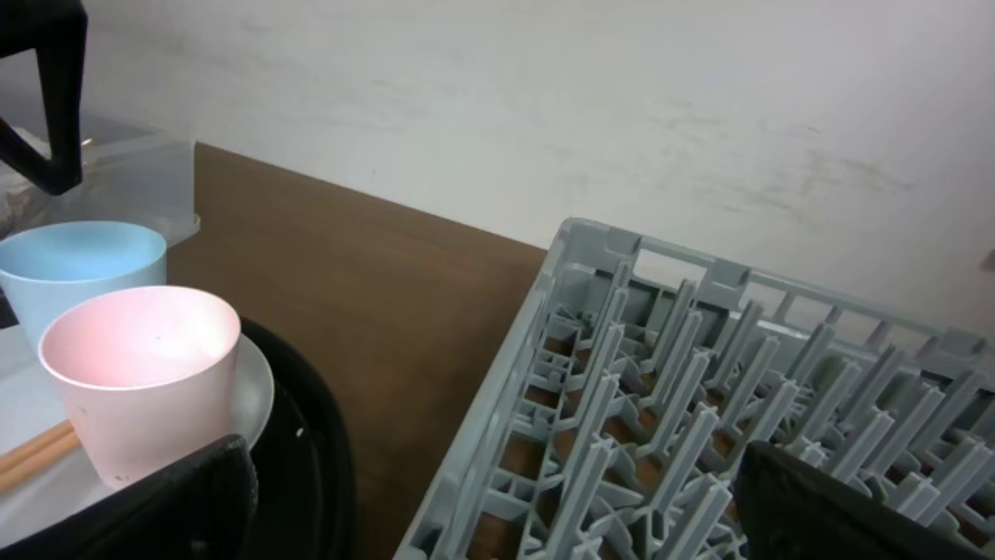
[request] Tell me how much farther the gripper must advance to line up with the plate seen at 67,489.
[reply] About 10.8 centimetres
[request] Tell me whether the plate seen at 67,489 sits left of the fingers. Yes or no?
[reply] Yes
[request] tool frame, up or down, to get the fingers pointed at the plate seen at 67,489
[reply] Down
